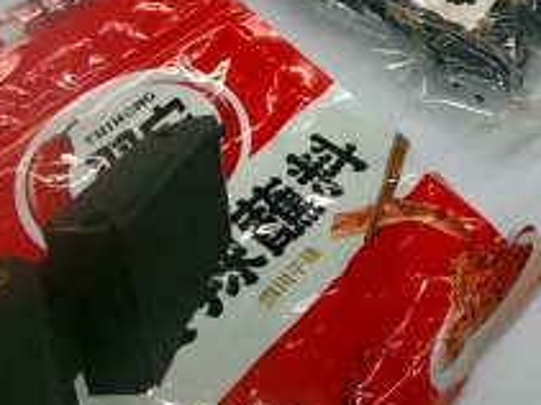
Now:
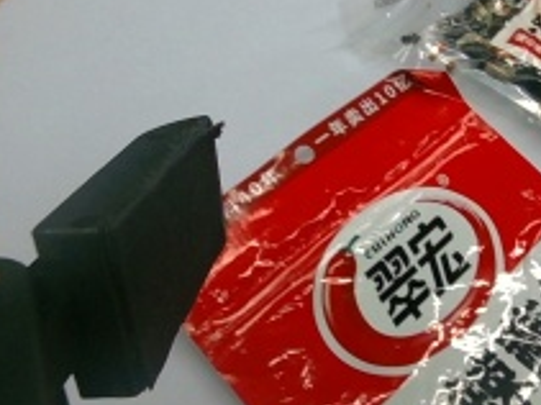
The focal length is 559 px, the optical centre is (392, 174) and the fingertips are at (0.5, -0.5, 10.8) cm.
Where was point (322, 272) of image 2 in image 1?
[27, 161]
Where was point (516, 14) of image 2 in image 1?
out of view
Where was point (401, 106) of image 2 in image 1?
out of view
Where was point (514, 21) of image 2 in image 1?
out of view
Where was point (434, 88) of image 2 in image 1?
out of view
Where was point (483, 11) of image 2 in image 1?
out of view
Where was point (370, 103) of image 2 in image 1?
out of view
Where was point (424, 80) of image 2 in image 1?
out of view
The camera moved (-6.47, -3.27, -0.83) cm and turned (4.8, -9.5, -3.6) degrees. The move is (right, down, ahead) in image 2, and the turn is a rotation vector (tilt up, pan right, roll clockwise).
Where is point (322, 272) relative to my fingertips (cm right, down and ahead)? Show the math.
Match in image 1: (27, 161)
Lens distortion: small
Corrected for the turn = (27, 161) rotated by (-4.8, 9.5, 3.6) degrees = (147, 189)
Disparity in x = 147 − 322 = -175 px
Pixels from centre = 147 − 392 = -245 px
Depth = (focal length × move right − pixels from centre × move ahead) / disparity = (559 × (-6.47) − (-245) × (-0.83)) / (-175) = (-3616.73 − 203.35) / (-175) = -3820.08 / (-175) = 21.8 cm
Right of the camera = (x − centre x) × depth / focal length = (322 − 392) × 21.8 / 559 = -2.7 cm
Down from the camera = (y − centre y) × depth / focal length = (272 − 174) × 21.8 / 559 = 3.8 cm
Offset = (right, down, depth) − fingertips = (-2.7, 3.8, 21.8) − (0.5, -0.5, 10.8) = (-3.2, 4.3, 11.0) cm
Between the fingers? no
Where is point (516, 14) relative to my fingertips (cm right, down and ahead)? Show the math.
Match in image 1: out of view, so can't triangulate
Depth ≈ 30.3 cm
Right of the camera = (x − centre x) × depth / focal length = (516 − 392) × 30.3 / 559 = 6.7 cm
Down from the camera = (y − centre y) × depth / focal length = (14 − 174) × 30.3 / 559 = -8.7 cm
Offset = (right, down, depth) − fingertips = (6.7, -8.7, 30.3) − (0.5, -0.5, 10.8) = (6.2, -8.2, 19.5) cm
Between the fingers? no
